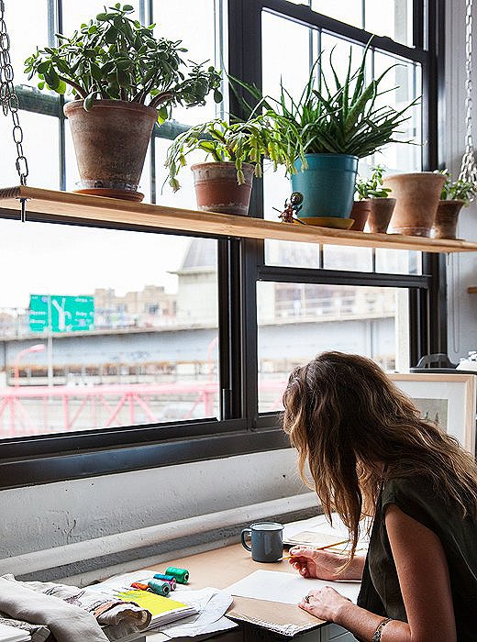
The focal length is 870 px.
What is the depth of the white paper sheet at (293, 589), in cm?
215.6
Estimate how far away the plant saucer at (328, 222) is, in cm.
271.7
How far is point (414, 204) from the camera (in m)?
3.18
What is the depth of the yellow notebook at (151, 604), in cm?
194.5
